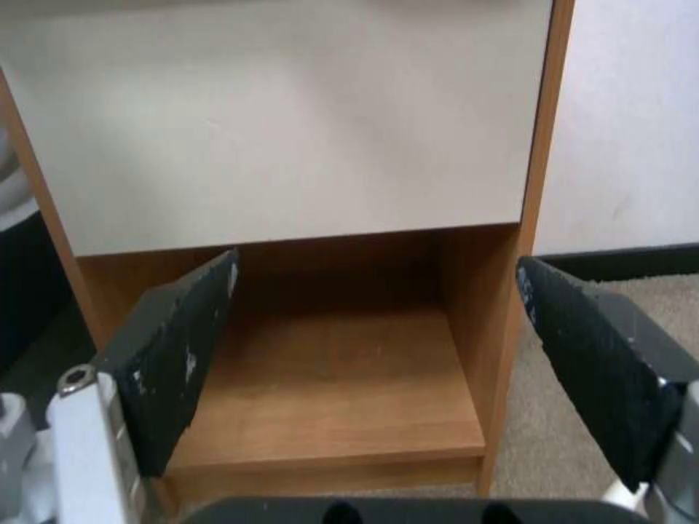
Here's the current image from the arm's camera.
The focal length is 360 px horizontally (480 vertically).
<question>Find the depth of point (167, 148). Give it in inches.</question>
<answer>Estimated at 10.0 inches.</answer>
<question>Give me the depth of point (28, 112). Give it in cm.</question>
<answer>It's 24.1 centimeters away.</answer>
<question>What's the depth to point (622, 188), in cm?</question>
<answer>61.1 centimeters from the camera.</answer>
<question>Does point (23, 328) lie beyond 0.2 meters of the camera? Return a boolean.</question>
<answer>True</answer>
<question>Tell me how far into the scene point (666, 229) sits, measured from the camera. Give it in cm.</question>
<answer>Looks like 64.1 centimeters.</answer>
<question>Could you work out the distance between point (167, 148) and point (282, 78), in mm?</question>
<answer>It's about 92 millimeters.</answer>
